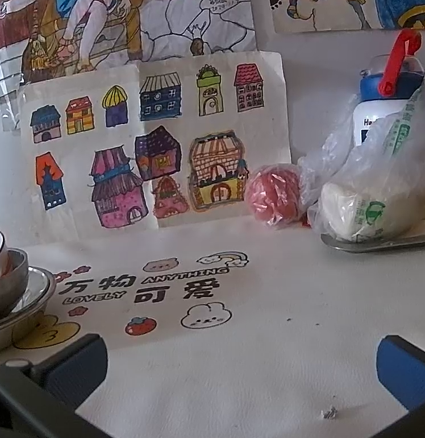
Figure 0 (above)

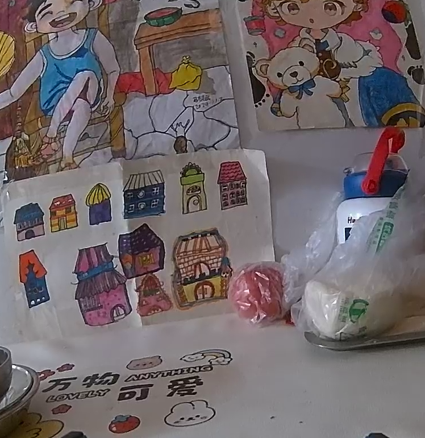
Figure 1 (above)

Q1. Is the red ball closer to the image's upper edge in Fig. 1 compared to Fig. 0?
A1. no

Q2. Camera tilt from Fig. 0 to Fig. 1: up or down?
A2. up

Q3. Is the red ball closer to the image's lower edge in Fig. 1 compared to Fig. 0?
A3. yes

